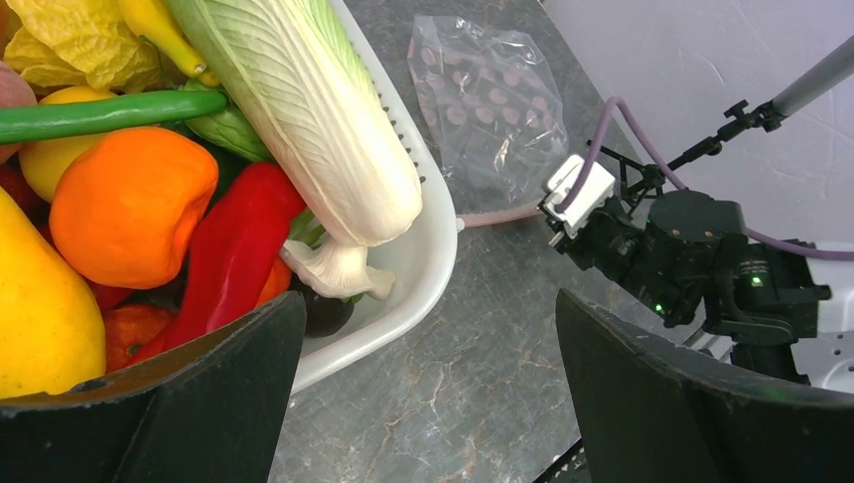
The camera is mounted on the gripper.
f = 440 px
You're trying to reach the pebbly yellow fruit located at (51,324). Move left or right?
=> left
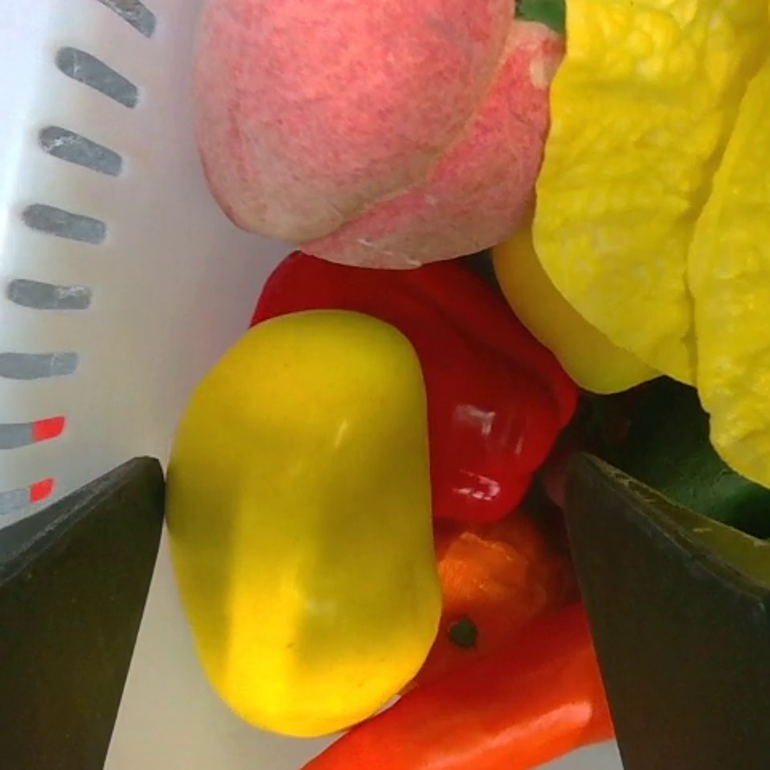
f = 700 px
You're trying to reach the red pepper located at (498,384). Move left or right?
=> right
